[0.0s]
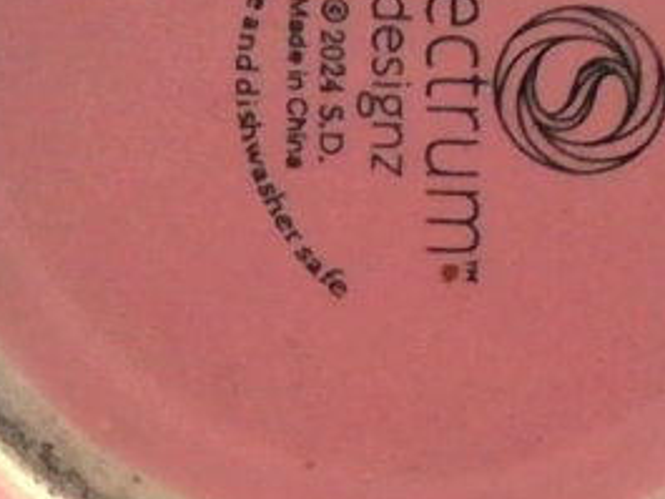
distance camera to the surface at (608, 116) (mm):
61
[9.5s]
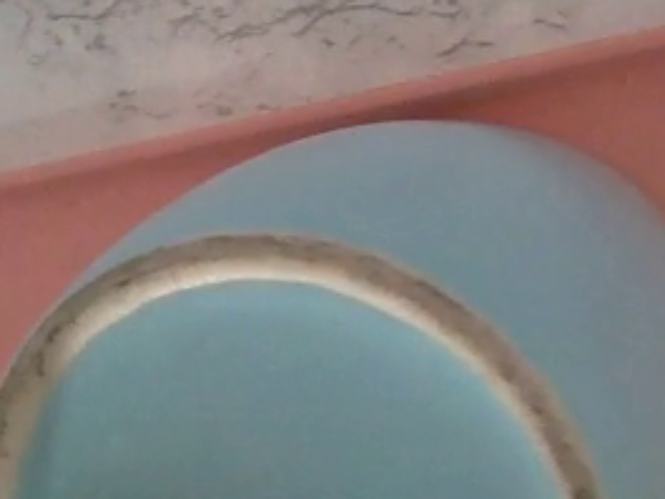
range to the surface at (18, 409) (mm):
84
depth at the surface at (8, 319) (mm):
205
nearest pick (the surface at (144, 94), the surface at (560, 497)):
surface at (560, 497)
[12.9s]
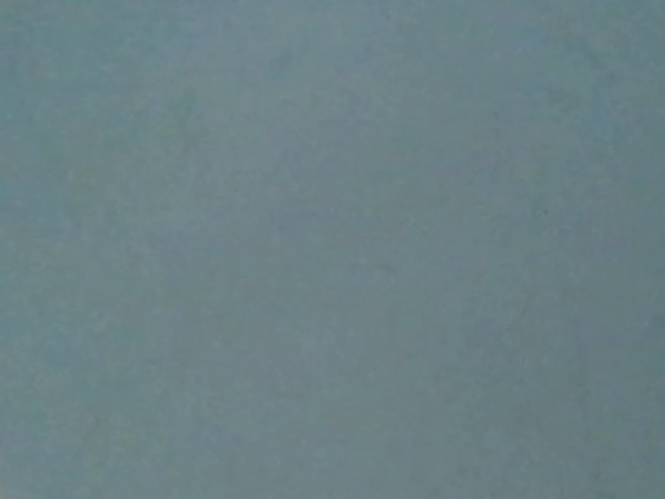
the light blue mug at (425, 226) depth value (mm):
55
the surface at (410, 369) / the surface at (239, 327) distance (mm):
10
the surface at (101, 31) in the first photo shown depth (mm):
63
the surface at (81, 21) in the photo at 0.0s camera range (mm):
63
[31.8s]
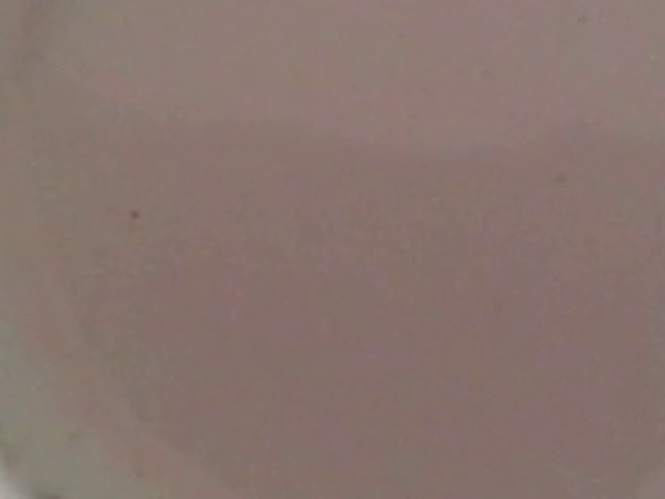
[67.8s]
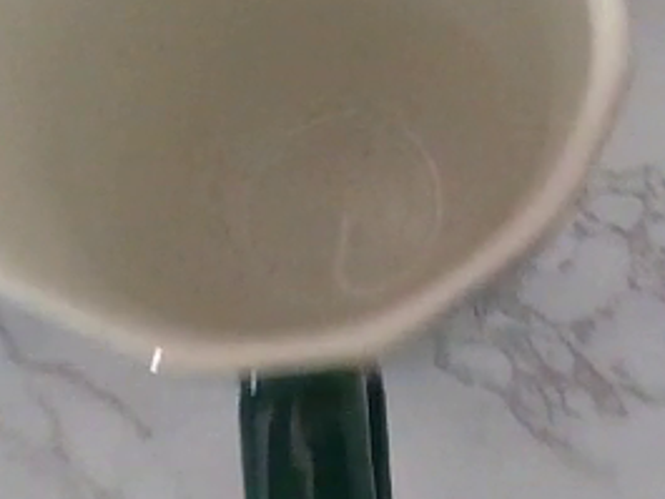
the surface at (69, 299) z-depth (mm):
108
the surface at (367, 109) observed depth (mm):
213
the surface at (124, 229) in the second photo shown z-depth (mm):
195
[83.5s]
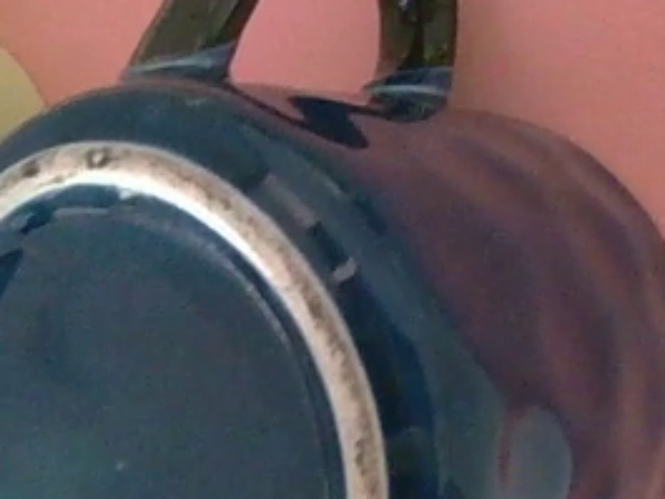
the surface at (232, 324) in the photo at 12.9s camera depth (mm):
55
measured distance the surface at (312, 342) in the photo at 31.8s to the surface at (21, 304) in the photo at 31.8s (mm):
17
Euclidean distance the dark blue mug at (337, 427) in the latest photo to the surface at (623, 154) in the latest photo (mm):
90
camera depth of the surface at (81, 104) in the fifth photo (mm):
142
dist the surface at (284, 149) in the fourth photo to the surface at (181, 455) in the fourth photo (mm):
19
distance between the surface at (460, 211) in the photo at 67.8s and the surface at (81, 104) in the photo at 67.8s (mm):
92
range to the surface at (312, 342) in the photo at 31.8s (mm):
56
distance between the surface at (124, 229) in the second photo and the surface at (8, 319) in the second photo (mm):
34
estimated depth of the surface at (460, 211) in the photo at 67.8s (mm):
209
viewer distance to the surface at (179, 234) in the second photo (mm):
83
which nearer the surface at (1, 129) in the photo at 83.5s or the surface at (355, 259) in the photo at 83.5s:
surface at (355, 259) in the photo at 83.5s
